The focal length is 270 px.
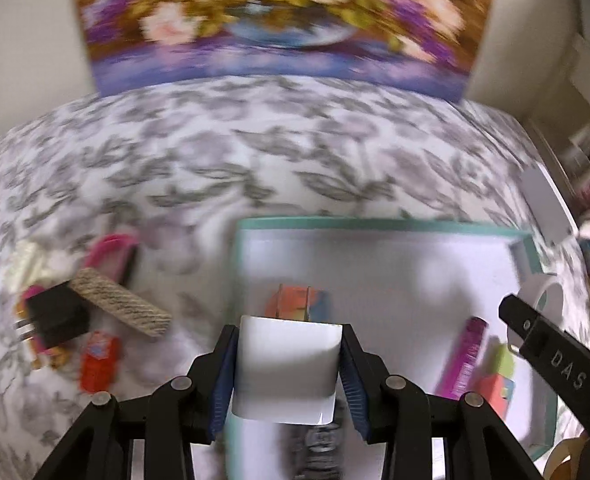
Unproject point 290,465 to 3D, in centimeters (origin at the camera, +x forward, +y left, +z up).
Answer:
(14.0, 0.2, -15.4)

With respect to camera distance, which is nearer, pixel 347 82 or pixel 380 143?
pixel 380 143

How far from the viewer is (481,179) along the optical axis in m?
0.28

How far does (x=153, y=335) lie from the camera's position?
0.17 metres

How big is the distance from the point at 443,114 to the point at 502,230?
0.21 metres

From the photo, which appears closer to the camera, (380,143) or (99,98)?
(380,143)

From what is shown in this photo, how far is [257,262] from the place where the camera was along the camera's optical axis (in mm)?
207

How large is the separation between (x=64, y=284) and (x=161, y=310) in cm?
9.2

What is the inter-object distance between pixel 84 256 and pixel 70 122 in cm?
27.7

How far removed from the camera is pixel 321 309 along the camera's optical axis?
177mm

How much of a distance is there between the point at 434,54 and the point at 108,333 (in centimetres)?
50.6

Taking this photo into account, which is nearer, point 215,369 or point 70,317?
point 215,369

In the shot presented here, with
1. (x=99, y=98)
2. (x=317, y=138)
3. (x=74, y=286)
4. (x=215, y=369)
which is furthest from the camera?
(x=99, y=98)

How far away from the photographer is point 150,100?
30.6cm

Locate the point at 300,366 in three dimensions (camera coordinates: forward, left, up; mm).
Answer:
(93, -2, -46)

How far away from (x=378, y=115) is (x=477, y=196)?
0.502 feet

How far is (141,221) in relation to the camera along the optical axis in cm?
22.0

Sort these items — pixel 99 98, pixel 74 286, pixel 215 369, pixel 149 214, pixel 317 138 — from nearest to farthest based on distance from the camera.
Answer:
pixel 215 369 < pixel 74 286 < pixel 149 214 < pixel 317 138 < pixel 99 98

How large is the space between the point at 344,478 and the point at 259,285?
161 mm

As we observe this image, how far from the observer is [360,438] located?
0.496 feet

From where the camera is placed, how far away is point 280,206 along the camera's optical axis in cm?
23.3

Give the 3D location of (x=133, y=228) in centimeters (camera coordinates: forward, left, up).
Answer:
(21.6, 14.6, 1.3)

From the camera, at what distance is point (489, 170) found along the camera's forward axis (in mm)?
285
